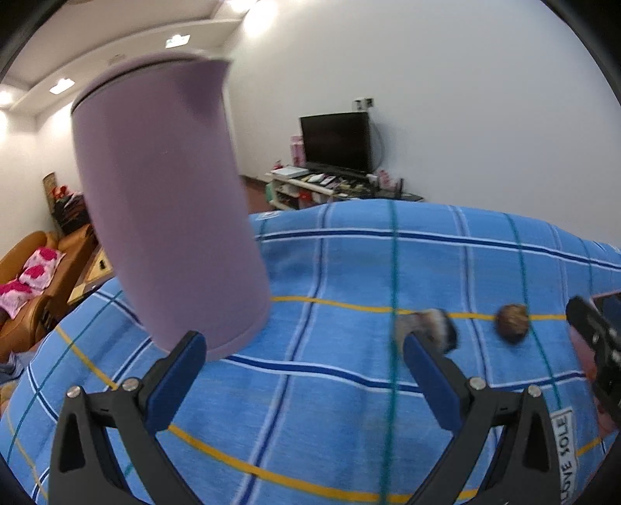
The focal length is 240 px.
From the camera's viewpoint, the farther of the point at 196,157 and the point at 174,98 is the point at 196,157.
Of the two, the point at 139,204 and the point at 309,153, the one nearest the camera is the point at 139,204.
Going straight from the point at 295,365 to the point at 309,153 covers 82.5 in.
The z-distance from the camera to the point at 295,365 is 6.6 in.
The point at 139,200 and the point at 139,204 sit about 0.1 in from each other.
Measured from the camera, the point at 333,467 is 4.0 in away.
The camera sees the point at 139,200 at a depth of 4.3 in.
